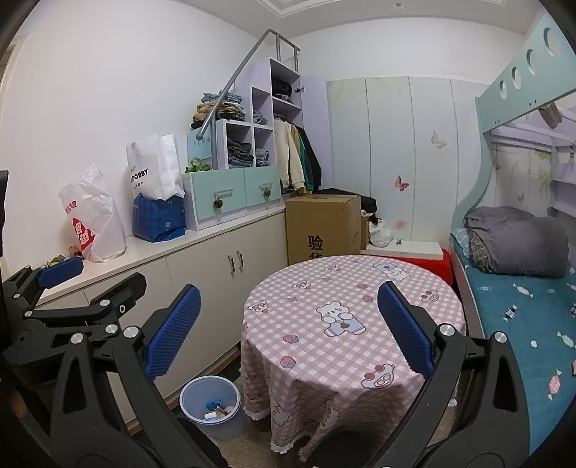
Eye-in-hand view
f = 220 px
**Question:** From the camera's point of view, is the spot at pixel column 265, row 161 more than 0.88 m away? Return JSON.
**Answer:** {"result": true}

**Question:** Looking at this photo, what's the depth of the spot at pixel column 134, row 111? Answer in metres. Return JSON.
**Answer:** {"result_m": 0.94}

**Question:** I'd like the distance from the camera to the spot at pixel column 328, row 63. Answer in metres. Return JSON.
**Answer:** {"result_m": 1.75}

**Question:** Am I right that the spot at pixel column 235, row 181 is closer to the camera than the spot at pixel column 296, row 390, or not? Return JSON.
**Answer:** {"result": false}

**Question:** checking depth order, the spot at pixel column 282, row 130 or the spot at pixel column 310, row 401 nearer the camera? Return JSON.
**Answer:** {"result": "spot at pixel column 310, row 401"}

